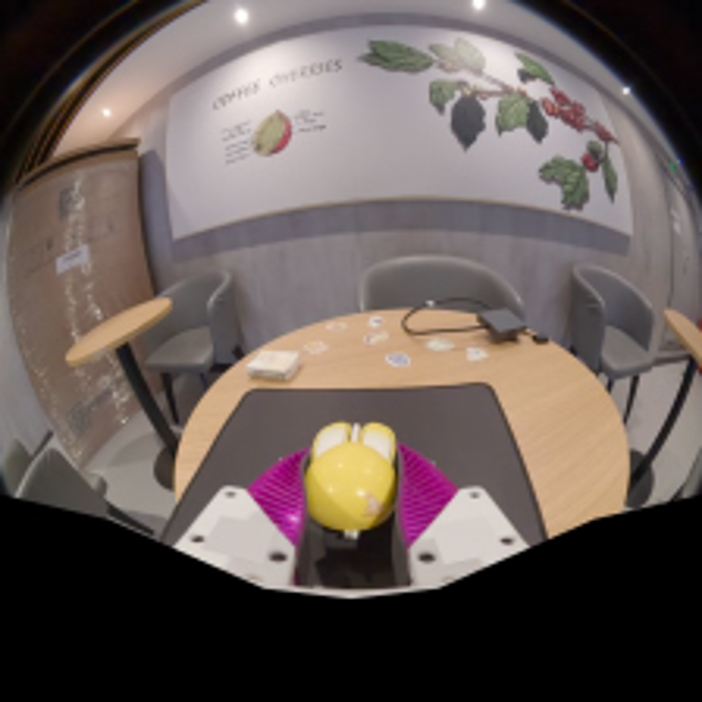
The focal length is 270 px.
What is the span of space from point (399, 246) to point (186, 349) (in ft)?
4.20

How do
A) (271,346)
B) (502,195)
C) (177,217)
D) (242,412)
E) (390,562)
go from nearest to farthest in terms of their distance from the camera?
1. (390,562)
2. (242,412)
3. (271,346)
4. (502,195)
5. (177,217)

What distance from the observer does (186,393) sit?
67.56 inches

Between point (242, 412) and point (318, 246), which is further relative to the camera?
point (318, 246)

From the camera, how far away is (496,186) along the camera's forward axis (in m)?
1.00

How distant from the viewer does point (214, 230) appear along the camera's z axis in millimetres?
1375

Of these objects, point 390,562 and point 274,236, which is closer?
point 390,562

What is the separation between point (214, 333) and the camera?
1.23 metres

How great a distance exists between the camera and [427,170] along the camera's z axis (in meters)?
1.04

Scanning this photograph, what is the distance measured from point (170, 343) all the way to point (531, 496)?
1.83 metres

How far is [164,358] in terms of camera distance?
4.183 ft

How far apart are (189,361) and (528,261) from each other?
183.1 centimetres

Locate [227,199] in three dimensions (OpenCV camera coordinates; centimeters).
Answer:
(-69.0, -83.9, 124.1)

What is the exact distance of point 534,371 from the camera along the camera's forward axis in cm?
31.3

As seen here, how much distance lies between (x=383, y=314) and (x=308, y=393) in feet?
0.86

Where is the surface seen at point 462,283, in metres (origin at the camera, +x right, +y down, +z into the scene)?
(0.466, -0.279, 1.067)

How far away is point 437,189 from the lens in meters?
1.08

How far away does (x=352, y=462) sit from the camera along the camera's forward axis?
0.12m

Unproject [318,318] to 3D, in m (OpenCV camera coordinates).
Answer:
(-0.193, -0.184, 1.575)

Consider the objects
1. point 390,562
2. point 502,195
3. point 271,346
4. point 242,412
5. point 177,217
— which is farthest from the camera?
point 177,217

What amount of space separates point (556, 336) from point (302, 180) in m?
1.70

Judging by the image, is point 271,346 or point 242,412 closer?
point 242,412

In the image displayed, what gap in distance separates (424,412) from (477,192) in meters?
1.23
